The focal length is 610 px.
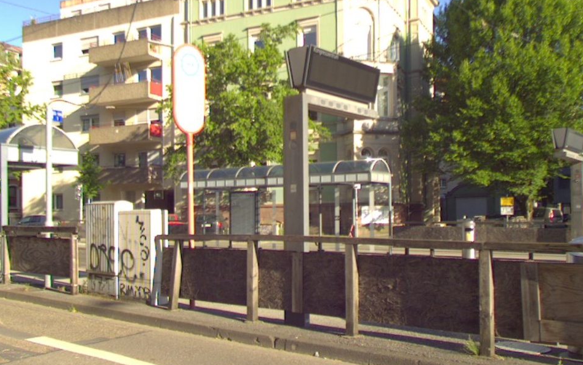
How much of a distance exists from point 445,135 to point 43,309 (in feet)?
80.9

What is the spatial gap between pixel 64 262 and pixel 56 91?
43905 mm

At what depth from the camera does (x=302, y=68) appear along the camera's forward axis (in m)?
7.28

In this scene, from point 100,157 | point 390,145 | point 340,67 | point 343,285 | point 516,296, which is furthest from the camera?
point 100,157

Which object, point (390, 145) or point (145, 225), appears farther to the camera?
point (390, 145)

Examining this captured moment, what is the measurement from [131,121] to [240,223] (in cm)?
2213

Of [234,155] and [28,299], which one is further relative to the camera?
[234,155]

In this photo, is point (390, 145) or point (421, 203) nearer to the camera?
point (390, 145)

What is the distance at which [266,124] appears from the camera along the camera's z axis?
98.5ft

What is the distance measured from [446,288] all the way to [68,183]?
42.5 m

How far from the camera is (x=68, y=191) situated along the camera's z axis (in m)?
44.4

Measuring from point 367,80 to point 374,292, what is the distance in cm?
308

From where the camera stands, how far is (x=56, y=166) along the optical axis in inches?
499

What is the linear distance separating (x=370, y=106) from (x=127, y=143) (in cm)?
3456

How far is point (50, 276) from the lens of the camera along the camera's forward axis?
1005 centimetres

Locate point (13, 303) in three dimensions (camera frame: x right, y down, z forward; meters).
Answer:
(-4.47, 1.87, 9.54)

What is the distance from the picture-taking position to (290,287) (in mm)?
7053

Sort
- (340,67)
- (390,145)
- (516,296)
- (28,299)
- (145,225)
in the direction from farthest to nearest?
(390,145), (28,299), (145,225), (340,67), (516,296)

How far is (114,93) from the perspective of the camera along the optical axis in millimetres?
41085

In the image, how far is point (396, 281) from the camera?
6217 mm

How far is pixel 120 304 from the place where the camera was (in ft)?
28.5

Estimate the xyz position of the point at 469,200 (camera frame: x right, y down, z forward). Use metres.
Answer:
(14.50, 1.45, 51.21)

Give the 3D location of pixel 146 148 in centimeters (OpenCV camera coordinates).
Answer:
(-999, -227, 4167)
